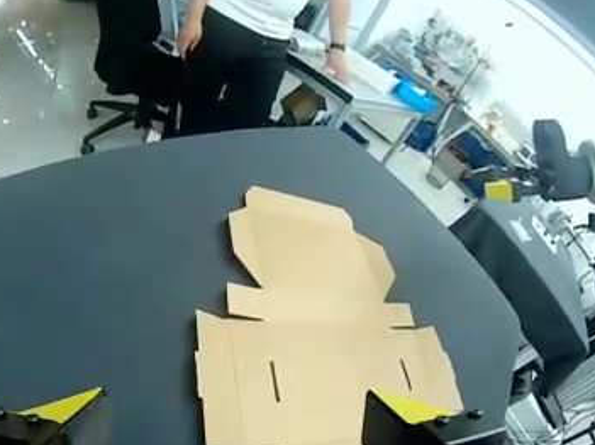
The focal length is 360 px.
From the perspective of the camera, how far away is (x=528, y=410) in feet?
4.402

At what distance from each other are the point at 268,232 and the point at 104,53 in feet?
4.554

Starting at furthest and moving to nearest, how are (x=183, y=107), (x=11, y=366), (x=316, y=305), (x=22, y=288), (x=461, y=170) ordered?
(x=461, y=170) > (x=183, y=107) > (x=316, y=305) > (x=22, y=288) > (x=11, y=366)

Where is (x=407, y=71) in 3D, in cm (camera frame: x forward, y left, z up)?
(410.2, -144.1, 192.3)

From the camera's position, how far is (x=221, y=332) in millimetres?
338

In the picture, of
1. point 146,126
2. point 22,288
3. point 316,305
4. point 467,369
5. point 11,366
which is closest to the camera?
point 11,366

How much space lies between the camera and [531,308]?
107.6 centimetres

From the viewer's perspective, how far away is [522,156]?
11.814ft

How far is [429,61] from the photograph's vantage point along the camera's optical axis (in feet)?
13.745

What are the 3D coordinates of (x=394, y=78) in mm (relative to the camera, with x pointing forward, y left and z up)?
(1753, -533, 772)

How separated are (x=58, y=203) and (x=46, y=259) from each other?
0.283 ft

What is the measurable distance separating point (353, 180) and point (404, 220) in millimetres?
134

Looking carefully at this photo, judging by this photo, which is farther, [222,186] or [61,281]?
[222,186]

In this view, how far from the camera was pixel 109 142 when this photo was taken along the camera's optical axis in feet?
5.213

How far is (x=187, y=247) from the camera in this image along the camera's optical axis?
0.399 metres

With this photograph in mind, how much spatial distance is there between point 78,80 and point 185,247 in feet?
7.386

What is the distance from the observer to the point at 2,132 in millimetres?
1315

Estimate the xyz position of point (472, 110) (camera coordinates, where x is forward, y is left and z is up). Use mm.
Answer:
(3948, -2214, 1442)

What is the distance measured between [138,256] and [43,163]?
1.406m

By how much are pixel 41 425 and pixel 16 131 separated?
195.8cm

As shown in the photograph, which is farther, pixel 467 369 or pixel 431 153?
pixel 431 153

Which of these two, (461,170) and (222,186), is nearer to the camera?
(222,186)

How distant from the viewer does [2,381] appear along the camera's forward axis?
195mm
